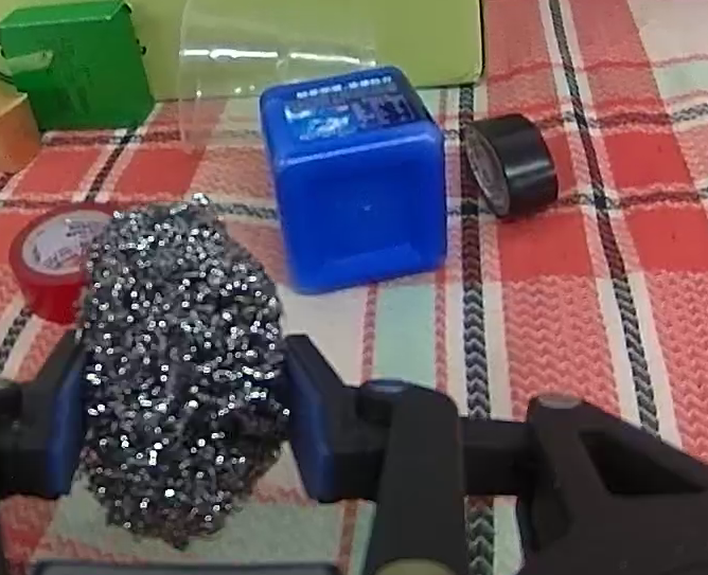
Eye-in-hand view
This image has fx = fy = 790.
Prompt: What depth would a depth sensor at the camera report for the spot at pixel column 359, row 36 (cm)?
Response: 33.1 centimetres

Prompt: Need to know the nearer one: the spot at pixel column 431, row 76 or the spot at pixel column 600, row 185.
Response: the spot at pixel column 600, row 185

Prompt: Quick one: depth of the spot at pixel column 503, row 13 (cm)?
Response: 39.2 centimetres

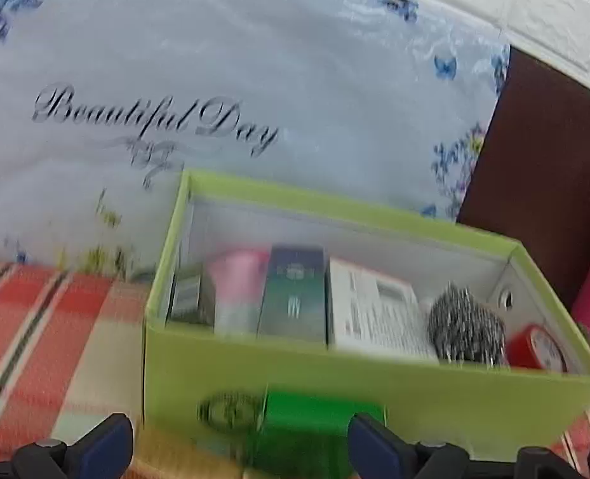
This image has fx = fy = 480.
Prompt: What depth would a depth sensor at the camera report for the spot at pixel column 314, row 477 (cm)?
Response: 23.1 centimetres

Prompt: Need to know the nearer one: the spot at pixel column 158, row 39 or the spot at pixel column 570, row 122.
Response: the spot at pixel column 158, row 39

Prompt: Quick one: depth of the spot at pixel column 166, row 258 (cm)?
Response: 23.2 centimetres

